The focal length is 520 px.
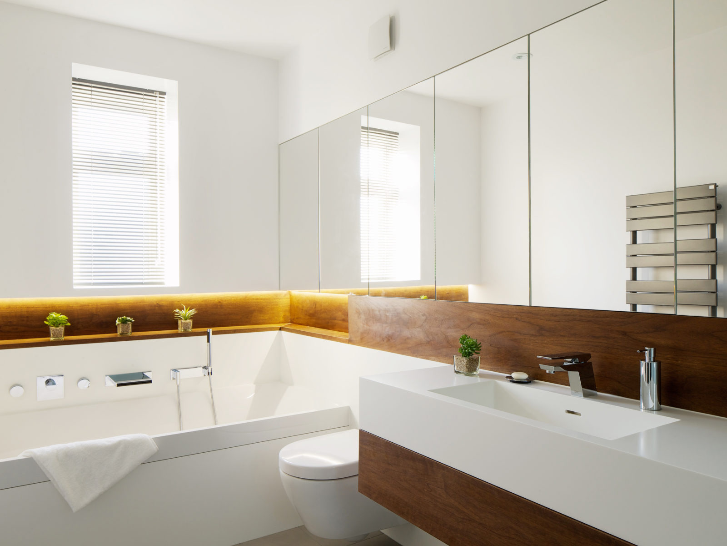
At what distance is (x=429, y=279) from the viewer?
222 cm

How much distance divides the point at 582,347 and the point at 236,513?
171 cm

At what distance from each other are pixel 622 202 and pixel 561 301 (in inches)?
14.0

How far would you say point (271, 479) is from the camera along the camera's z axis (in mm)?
2443

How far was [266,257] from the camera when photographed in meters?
3.56

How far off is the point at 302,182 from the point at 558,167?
1.93 m

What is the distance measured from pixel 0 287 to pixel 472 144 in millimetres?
2554

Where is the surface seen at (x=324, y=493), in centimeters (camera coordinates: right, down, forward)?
(-15, 86, 201)

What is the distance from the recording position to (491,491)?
1.27 m

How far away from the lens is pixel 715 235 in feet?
4.13

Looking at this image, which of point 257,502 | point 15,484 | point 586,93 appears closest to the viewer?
point 586,93

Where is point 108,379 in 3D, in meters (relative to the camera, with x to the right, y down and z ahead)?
(-1.43, 0.60, 2.89)

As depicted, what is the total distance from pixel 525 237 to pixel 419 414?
28.5 inches

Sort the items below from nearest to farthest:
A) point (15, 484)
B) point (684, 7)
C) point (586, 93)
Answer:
point (684, 7) < point (586, 93) < point (15, 484)

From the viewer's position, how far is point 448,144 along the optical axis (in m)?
2.14

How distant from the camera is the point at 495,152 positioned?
1895 mm

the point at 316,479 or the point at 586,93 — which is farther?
the point at 316,479

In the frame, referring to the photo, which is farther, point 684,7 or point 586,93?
point 586,93

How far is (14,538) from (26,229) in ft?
5.29

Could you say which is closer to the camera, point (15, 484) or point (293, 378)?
point (15, 484)

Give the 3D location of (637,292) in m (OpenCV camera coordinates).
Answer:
(0.77, 0.06, 1.45)

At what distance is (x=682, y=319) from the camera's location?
1.34 meters

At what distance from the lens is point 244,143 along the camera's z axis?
137 inches
